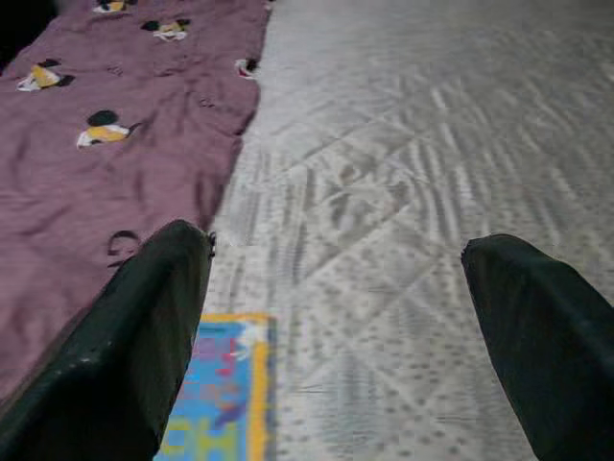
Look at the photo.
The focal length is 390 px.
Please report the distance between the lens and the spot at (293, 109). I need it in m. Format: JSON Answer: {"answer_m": 0.761}
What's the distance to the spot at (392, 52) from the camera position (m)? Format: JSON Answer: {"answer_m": 0.911}
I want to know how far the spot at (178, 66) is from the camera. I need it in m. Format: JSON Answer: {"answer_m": 0.861}
